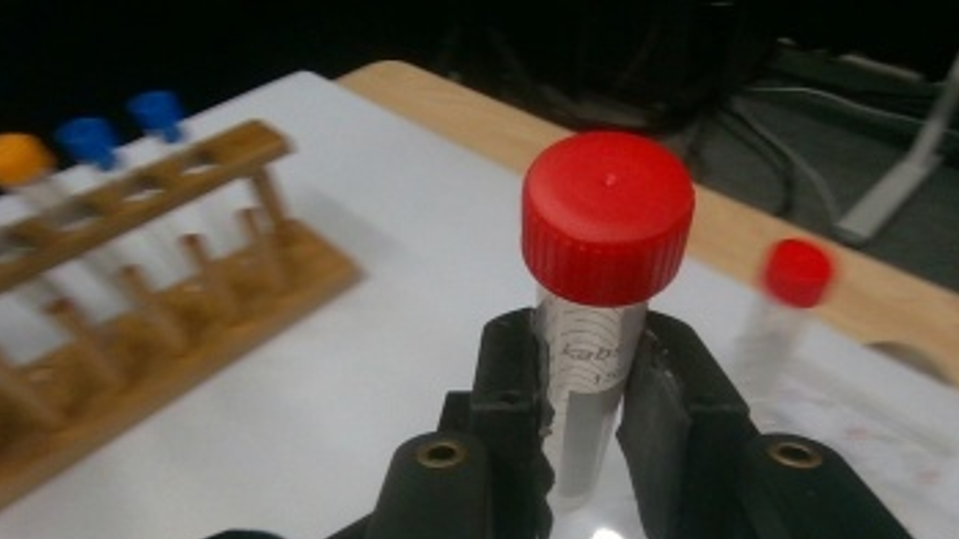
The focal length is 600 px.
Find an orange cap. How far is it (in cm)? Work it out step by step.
Position in the image: (9, 158)
Endpoints: (2, 135), (18, 182)
Span in pixels = sqrt((18 - 2)^2 + (182 - 135)^2) = 50 px
Physical span: about 1.9 cm
Distance from the camera = focal length * physical span / span in pixels = 600 * 1.9 / 50 = 22.8 cm
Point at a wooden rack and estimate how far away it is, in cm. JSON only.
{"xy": [56, 405], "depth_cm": 27.5}
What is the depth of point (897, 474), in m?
0.192
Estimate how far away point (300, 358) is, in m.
0.325
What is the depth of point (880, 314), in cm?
35.8
